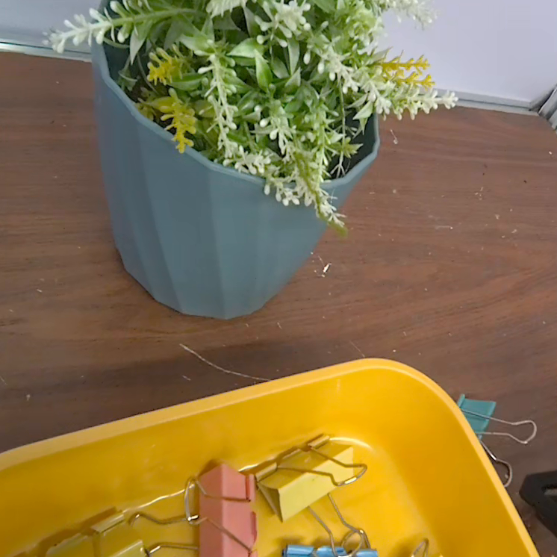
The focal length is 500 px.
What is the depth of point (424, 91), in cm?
22.5
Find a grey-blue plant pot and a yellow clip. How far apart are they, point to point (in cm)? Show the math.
Grey-blue plant pot: pixel (213, 245), depth ≈ 23.9 cm
Yellow clip: pixel (312, 469), depth ≈ 27.1 cm
Difference across the image ≈ 11.6 cm
Depth difference = 27.1 - 23.9 = 3.2 cm
Total distance = √(difference across the image² + depth difference²) = √(11.6² + 3.2²) = 12.0 cm
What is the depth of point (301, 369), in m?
0.32
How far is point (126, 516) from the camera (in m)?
0.23
